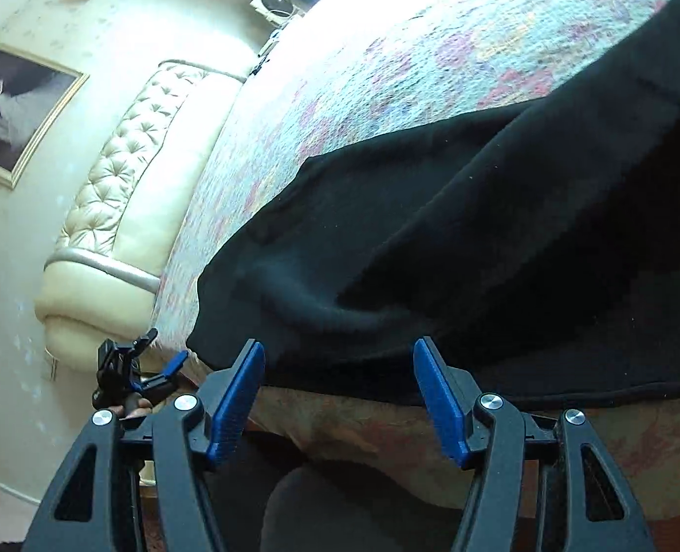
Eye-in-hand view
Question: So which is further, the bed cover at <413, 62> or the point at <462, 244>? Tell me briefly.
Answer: The bed cover is farther.

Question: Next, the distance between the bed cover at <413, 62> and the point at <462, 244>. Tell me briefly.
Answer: Somewhere around 0.241 m.

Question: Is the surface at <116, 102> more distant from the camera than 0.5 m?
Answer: Yes.

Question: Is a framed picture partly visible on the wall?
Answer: Yes, it is.

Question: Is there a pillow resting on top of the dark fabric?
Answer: No, there is not.

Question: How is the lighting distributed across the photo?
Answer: The lighting is uneven, with a very bright, washed-out area near the top and darker areas toward the bottom.

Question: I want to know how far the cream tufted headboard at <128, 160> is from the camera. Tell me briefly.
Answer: The depth is 1.112 m.

